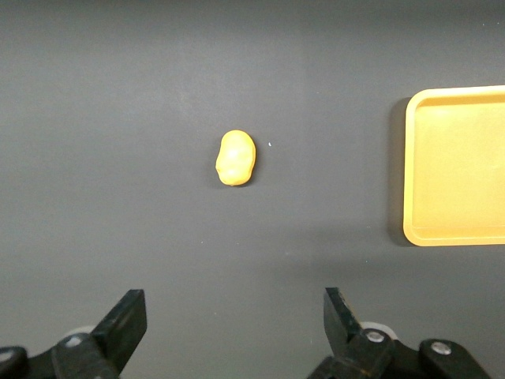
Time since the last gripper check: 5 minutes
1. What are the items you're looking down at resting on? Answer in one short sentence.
They are resting on a plain grey surface.
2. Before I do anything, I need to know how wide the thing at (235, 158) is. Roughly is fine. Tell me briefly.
Approximately 6 centimetres.
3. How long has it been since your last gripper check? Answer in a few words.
5 minutes
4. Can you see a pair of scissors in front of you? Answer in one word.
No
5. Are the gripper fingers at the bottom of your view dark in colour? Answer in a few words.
Yes, they are black.
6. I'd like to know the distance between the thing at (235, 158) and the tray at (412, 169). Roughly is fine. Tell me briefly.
Best guess: 30 centimetres.
